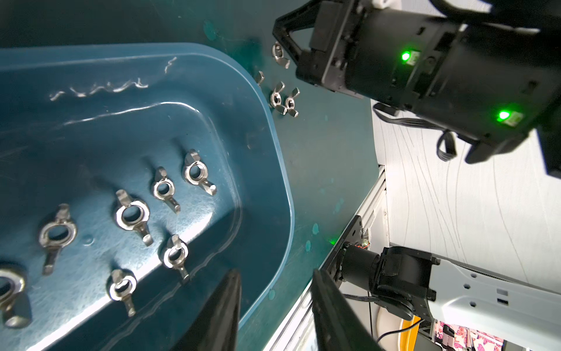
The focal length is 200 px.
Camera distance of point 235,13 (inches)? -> I'd estimate 7.4 inches.
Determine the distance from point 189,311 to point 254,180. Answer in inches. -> roughly 4.2 inches
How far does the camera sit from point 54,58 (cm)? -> It's 7.0 centimetres away.
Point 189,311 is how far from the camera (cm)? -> Depth: 14.7 centimetres.
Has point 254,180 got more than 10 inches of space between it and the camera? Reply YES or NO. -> NO
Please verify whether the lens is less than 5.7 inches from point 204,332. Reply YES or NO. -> YES
